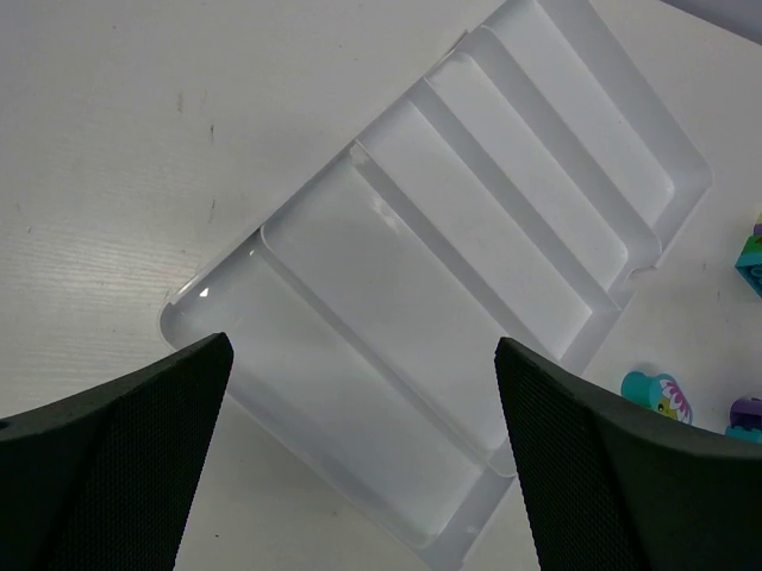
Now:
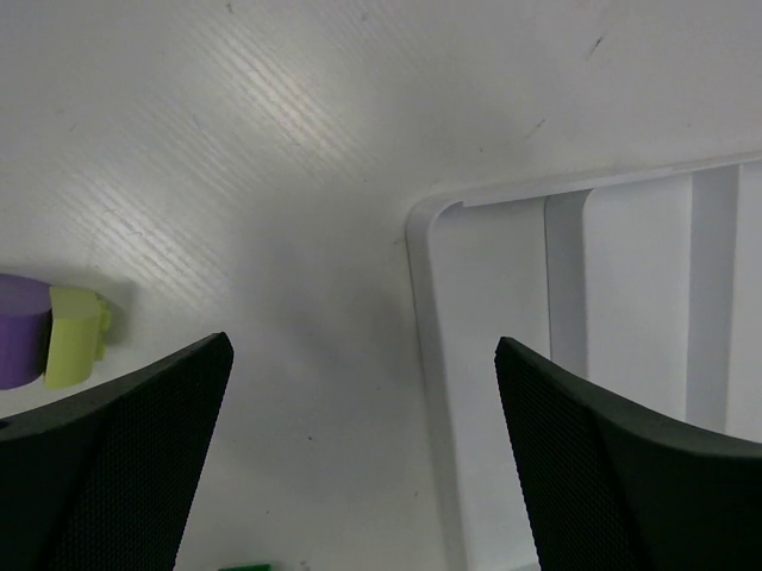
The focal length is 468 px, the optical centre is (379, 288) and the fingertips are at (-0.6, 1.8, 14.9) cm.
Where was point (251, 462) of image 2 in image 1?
out of view
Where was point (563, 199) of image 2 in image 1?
[259, 241]
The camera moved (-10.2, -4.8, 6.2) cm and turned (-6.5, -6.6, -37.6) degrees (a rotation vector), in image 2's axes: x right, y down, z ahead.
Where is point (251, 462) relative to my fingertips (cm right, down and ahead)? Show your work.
Match in image 1: out of view, so can't triangulate
Depth by eye ≈ 27.3 cm
Right of the camera = (x - centre x) × depth / focal length = (251 - 379) × 27.3 / 468 = -7.5 cm
Down from the camera = (y - centre y) × depth / focal length = (462 - 288) × 27.3 / 468 = 10.2 cm
Offset = (right, down, depth) - fingertips = (-7.5, 10.2, 27.3) - (-0.6, 1.8, 14.9) = (-6.9, 8.4, 12.4) cm
Would closing now pinch that exact spot? no
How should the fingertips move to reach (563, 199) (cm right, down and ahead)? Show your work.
Match in image 1: (259, 241)
Lens distortion: small
Without the rotation = (259, 241) rotated by (6.5, 6.6, 37.6) degrees = (380, 144)
Parallax in x = 380 - 563 = -183 px
Pixels from centre = 380 - 379 = 1 px
Depth = (focal length × move right - pixels from centre × move ahead) / parallax = (468 × (-10.2) - 1 × 6.2) / (-183) = (-4773.6 - 6.2) / (-183) = -4779.8 / (-183) = 26.1 cm
Right of the camera = (x - centre x) × depth / focal length = (563 - 379) × 26.1 / 468 = 10.3 cm
Down from the camera = (y - centre y) × depth / focal length = (199 - 288) × 26.1 / 468 = -5.0 cm
Offset = (right, down, depth) - fingertips = (10.3, -5.0, 26.1) - (-0.6, 1.8, 14.9) = (10.9, -6.8, 11.2) cm
Would closing now pinch that exact spot? no
